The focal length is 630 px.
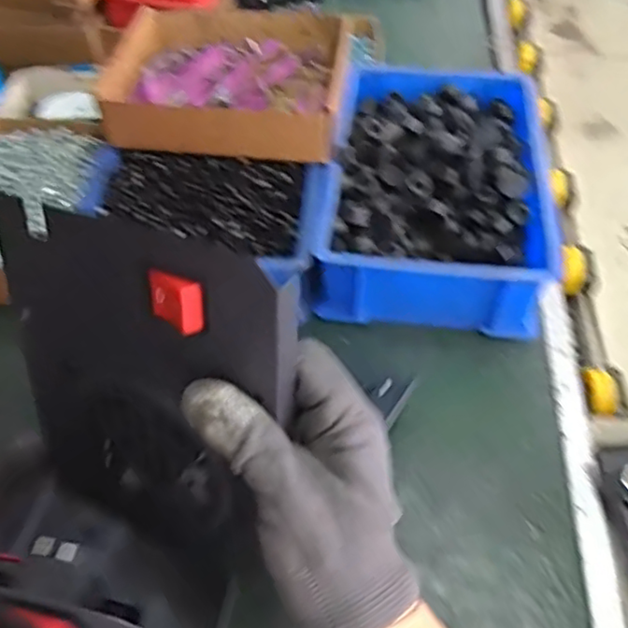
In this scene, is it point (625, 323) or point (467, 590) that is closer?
point (467, 590)

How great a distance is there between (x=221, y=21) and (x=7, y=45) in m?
0.37

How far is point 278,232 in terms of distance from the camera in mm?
557

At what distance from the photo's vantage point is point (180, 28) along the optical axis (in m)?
0.66

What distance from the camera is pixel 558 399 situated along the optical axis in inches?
20.42

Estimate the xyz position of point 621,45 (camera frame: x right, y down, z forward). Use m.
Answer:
(0.529, -0.461, 1.076)

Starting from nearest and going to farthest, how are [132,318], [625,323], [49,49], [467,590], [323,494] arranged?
[323,494] < [132,318] < [467,590] < [625,323] < [49,49]

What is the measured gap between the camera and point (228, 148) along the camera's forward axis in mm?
588

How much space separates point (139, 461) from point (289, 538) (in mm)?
114

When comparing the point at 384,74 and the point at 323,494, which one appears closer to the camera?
the point at 323,494

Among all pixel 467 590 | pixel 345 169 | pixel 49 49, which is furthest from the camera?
pixel 49 49

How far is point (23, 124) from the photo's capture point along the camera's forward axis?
692 mm

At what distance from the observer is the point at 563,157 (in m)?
0.83

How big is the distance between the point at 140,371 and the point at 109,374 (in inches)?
0.83

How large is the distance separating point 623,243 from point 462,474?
0.43 m

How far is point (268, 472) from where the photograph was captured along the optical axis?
236 mm

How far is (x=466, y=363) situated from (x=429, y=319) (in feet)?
0.17

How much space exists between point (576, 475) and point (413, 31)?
29.39 inches

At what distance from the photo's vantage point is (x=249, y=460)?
0.24 m

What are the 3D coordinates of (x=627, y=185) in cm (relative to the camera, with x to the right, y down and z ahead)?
(40.9, -16.8, 81.8)

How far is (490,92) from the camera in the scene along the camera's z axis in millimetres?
683

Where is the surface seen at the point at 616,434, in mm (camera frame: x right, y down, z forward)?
(236, 94, 490)
